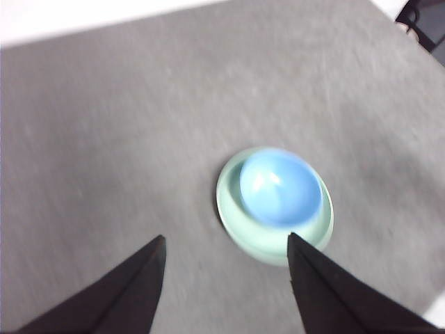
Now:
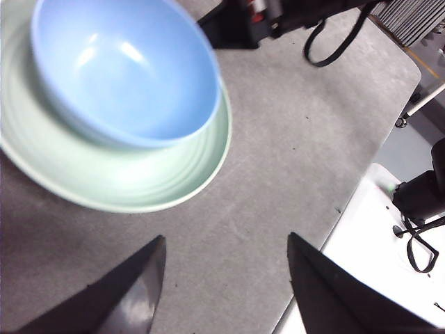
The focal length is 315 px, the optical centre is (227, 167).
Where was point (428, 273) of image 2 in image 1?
out of view
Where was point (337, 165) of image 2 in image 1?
[412, 288]
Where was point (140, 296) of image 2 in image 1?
on the gripper
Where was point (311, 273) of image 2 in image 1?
on the gripper
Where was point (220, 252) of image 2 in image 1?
out of view
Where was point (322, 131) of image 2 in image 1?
[404, 250]
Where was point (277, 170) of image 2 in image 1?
hidden
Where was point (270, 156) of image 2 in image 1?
hidden
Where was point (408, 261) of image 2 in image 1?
out of view
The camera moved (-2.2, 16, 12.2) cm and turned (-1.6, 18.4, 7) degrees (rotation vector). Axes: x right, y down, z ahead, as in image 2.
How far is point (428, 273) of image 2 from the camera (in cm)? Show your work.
In image 1: out of view, so can't triangulate
Estimated depth ≈ 45.2 cm
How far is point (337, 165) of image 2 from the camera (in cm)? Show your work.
In image 1: (412, 288)
Lens distortion: small
Without the rotation = (412, 288) rotated by (1.6, -18.4, -7) degrees = (304, 249)
Disparity in y = 249 - 165 = 84 px
Pixels from centre = 249 - 167 = 82 px
Depth = (focal length · move down - pixels from centre · move ahead) / disparity = (315 · 16 - 82 · 12.2) / 84 = (5040 - 1000.4) / 84 = 4039.6 / 84 = 48.1 cm
